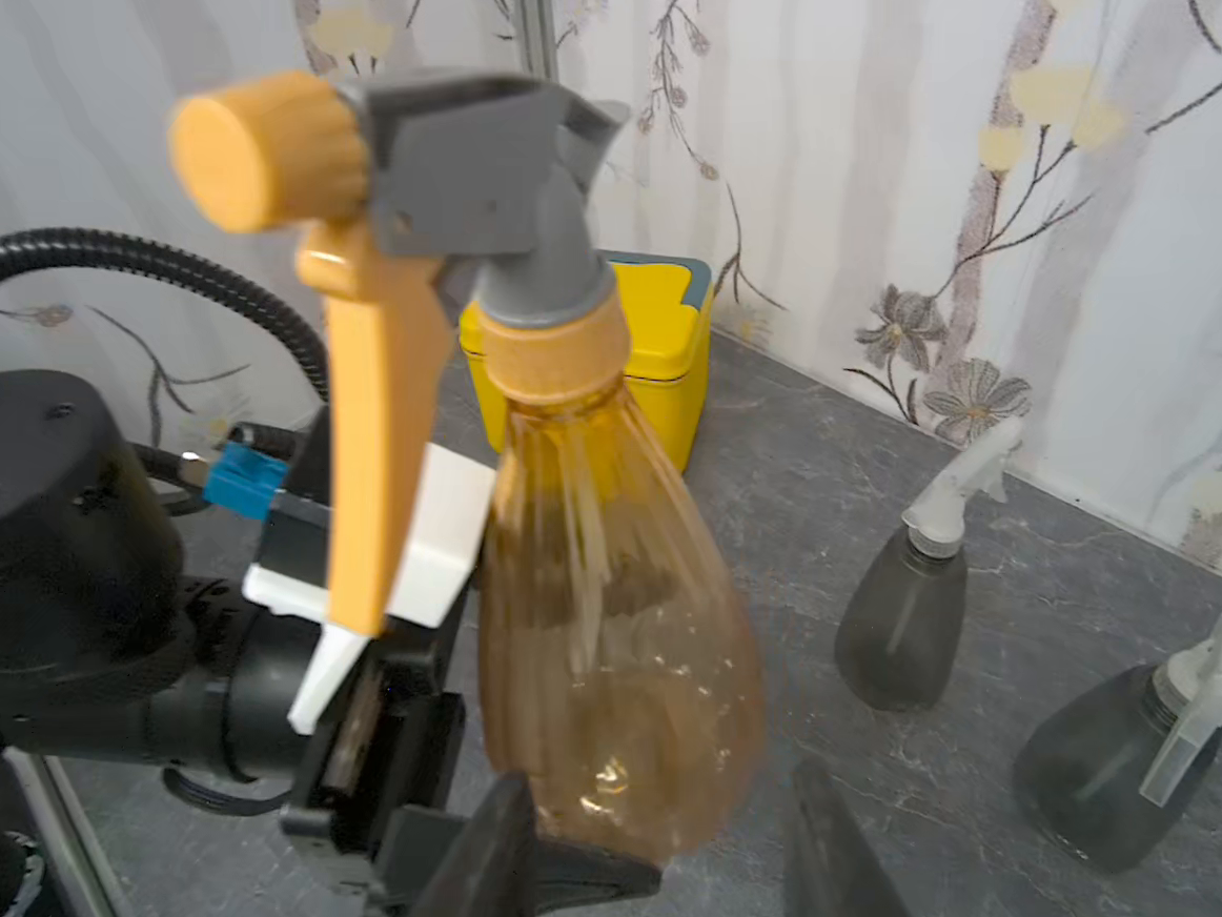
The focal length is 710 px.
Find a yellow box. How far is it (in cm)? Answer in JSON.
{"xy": [663, 284], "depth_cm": 66.6}
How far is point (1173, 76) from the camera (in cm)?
50.4
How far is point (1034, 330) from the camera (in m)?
0.64
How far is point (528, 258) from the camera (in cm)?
12.8
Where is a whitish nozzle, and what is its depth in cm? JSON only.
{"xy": [936, 516], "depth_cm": 42.9}
